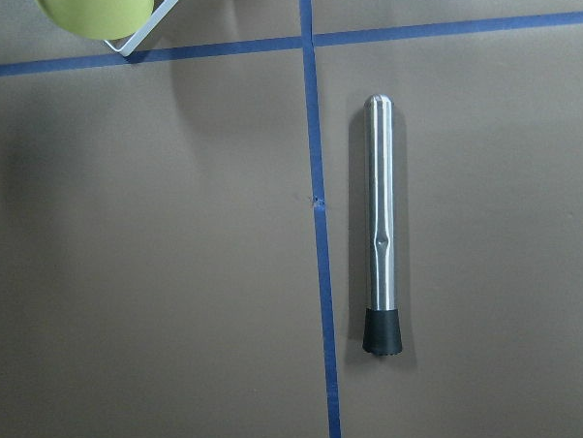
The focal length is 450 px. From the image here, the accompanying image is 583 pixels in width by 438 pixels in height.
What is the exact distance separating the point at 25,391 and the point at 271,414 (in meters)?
0.22

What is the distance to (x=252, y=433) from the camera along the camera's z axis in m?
0.39

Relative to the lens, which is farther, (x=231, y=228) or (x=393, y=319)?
(x=231, y=228)

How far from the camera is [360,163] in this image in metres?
0.38

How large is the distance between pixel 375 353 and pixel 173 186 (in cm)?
21.5

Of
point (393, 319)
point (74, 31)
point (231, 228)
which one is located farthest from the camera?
point (231, 228)

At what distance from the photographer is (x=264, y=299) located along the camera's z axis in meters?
0.39

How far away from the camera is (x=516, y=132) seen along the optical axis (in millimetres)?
371

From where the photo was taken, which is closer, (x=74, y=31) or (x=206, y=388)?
(x=74, y=31)

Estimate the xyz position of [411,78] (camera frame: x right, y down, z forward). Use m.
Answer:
(0.098, -0.116, 0.372)

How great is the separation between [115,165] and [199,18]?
0.465ft

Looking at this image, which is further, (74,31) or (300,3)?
(300,3)

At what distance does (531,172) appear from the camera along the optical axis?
1.222 ft

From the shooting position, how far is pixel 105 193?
384mm

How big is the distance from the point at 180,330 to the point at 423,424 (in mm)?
224

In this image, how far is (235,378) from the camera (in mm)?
389

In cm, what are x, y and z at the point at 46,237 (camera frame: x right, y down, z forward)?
(-21.3, 1.6, 38.8)

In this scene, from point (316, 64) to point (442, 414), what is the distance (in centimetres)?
31.4

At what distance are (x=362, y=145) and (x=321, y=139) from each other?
3.5 centimetres

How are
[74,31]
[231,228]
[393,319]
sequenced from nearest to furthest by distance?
[74,31] → [393,319] → [231,228]

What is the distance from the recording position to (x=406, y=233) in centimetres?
37.8

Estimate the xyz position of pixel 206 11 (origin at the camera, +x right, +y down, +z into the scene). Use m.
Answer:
(-0.070, -0.173, 0.374)

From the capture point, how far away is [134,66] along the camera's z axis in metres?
0.38
